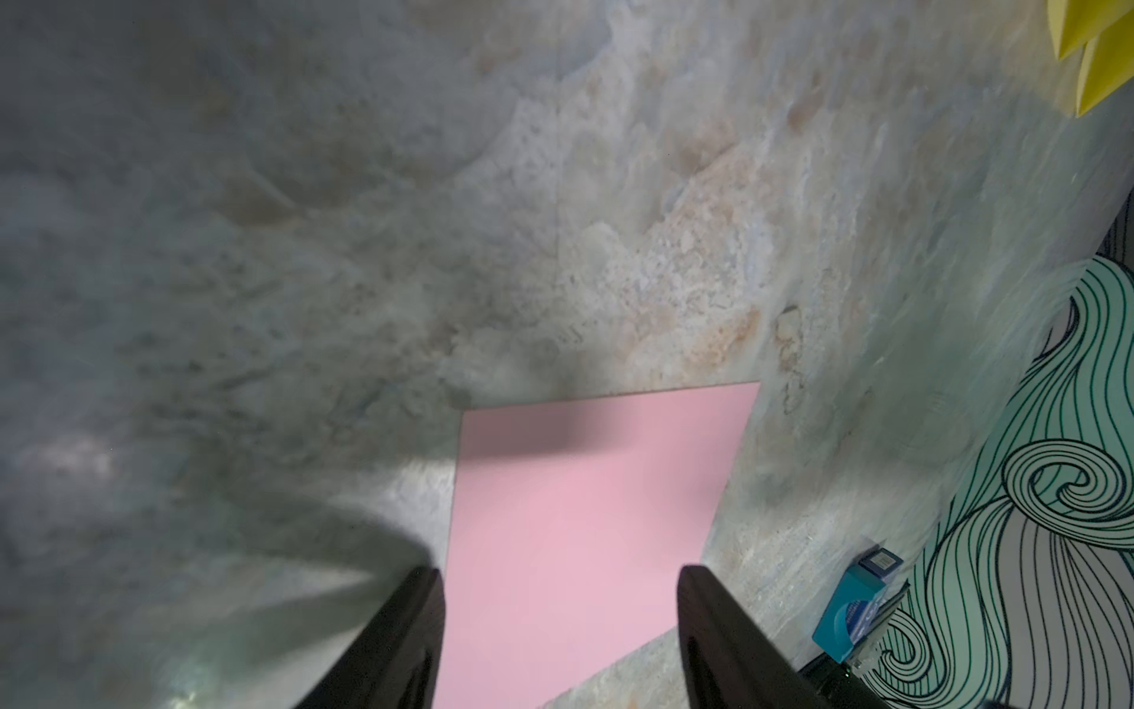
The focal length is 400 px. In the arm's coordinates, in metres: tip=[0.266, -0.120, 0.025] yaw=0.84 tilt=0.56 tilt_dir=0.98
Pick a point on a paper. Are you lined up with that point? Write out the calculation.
Paper: at (583, 510)
Spot straight below the gripper: (522, 529)
Gap right in the image ≈ 0.021 m
Gap up in the image ≈ -0.004 m
Image right, in the arm's axes = (cos(yaw), sin(yaw)) = (cos(0.84), sin(0.84)) = (0.667, 0.745)
Image up, in the arm's axes = (-sin(yaw), cos(yaw)) = (-0.745, 0.667)
Move = gap right × image right + gap up × image up = 0.021 × (0.667, 0.745) + (-0.004) × (-0.745, 0.667) = (0.017, 0.013) m
Target = tip + move = (0.266, -0.120) + (0.017, 0.013) = (0.283, -0.107) m
Distance to move = √(0.017² + 0.013²) = 0.021 m
Lined up (within 0.02 m)? 0.021 ≥ 0.02, so no
